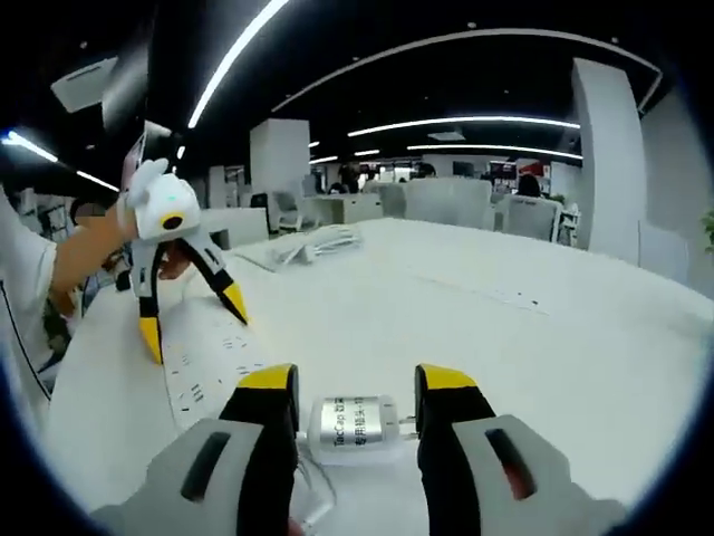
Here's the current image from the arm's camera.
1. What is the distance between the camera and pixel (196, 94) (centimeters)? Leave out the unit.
232.7
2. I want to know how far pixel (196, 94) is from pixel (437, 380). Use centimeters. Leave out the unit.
440.0
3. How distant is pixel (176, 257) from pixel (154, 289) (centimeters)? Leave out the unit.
6.4
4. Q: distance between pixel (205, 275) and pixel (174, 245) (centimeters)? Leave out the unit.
5.8
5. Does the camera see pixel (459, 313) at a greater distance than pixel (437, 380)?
Yes.
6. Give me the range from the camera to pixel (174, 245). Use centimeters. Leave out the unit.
22.7
